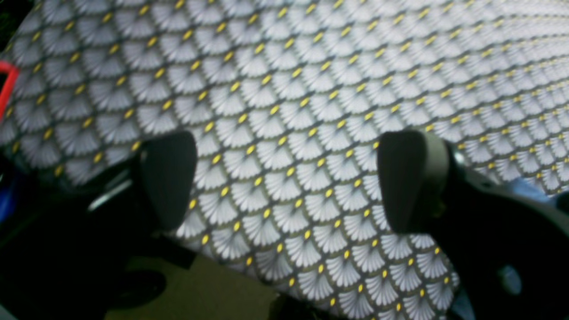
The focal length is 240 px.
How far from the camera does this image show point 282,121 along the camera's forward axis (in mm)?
214

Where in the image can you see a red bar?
(6,84)

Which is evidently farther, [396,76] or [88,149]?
[396,76]

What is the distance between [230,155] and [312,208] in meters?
0.084

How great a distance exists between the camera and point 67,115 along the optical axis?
0.189 meters

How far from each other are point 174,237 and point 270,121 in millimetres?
123

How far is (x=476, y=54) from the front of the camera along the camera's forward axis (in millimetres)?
248

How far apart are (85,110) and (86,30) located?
0.070 meters

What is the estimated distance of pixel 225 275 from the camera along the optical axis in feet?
3.098

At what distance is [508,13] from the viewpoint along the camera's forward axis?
10.22 inches

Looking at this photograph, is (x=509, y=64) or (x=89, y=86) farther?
(x=509, y=64)

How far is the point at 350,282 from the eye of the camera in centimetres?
20.7

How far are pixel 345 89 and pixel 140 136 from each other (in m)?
0.181

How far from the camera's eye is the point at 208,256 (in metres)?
0.193

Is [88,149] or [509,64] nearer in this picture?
[88,149]

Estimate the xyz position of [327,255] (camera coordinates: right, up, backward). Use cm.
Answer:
(3.3, -8.0, -20.6)

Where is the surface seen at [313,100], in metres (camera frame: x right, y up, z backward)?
(0.022, 0.056, -0.220)

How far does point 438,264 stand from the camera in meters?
0.220
